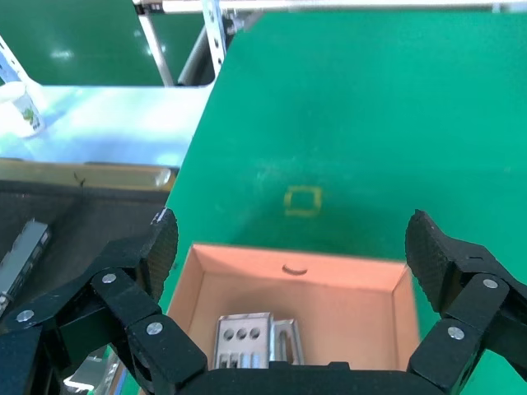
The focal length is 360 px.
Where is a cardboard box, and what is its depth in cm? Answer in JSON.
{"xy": [344, 294], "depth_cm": 31.2}
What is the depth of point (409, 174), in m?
0.390
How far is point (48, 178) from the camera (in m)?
0.555
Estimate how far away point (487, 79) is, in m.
0.484
